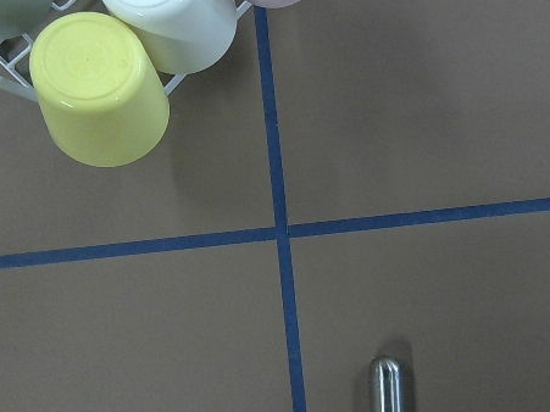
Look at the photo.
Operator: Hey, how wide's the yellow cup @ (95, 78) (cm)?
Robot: 6.3 cm.
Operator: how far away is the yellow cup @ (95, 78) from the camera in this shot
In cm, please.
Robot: 29.1 cm.
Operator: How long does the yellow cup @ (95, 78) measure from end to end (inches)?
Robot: 3.7 in.
